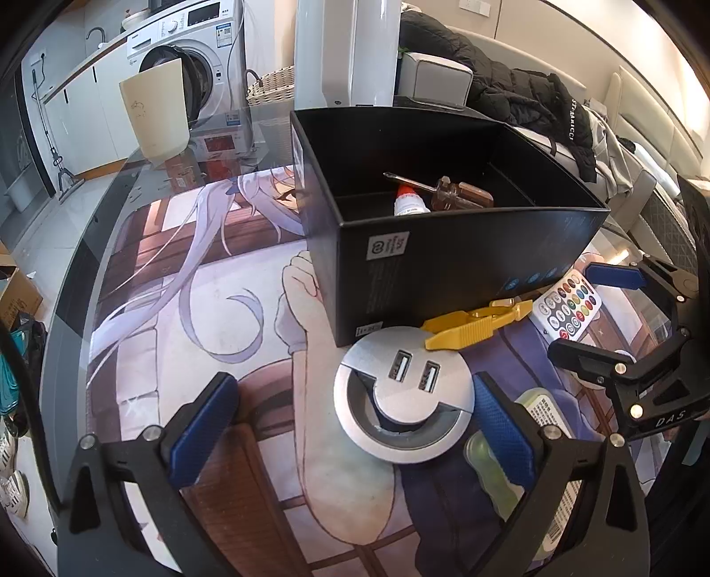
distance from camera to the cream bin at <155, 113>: 19.8 cm
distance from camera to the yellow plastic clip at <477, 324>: 11.0 cm
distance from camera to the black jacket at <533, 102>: 67.7 cm
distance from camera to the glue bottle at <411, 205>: 16.0 cm
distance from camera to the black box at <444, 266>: 9.8 cm
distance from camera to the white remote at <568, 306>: 14.4 cm
